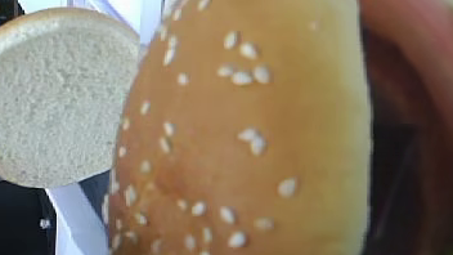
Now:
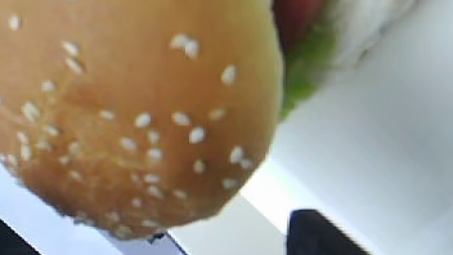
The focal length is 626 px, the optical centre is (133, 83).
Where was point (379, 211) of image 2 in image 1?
out of view
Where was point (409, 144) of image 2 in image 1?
out of view
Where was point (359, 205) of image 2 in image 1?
out of view
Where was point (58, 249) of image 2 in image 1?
out of view
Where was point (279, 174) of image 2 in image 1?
out of view
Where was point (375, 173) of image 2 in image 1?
out of view
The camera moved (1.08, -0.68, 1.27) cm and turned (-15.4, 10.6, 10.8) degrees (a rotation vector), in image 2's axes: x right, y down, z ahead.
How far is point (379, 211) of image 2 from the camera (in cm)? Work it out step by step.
In image 1: out of view, so can't triangulate
Depth by eye ≈ 14.9 cm
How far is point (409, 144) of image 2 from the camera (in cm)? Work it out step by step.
In image 1: out of view, so can't triangulate
Depth by eye ≈ 13.4 cm
